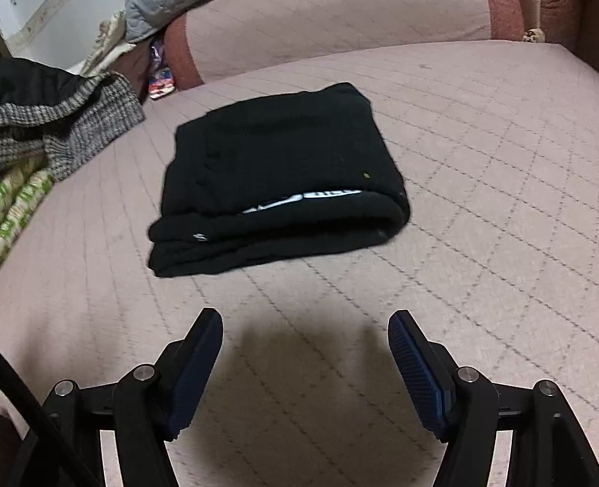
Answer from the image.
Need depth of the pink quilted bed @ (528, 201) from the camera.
about 168 mm
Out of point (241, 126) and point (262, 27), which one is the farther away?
point (262, 27)
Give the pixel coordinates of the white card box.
no white card box in view
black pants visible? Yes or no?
yes
